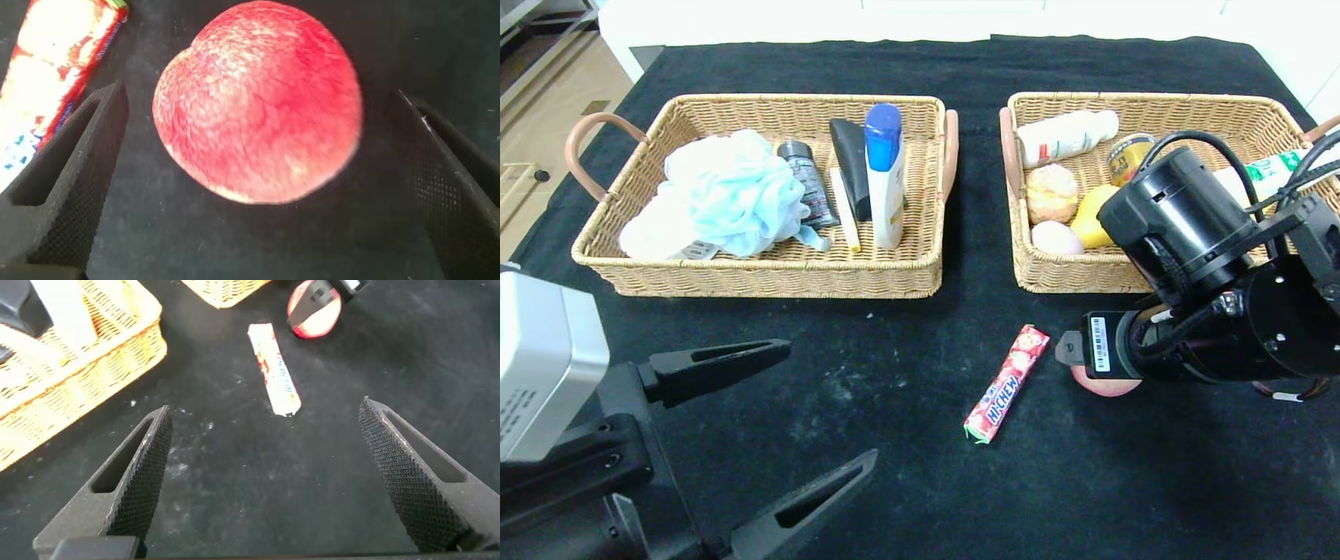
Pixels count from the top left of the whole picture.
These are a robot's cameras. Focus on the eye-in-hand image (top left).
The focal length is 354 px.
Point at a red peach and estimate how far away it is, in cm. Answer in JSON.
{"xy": [258, 101], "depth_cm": 9.1}
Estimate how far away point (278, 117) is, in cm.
9.2
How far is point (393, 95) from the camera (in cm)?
12.6
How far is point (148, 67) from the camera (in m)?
0.15
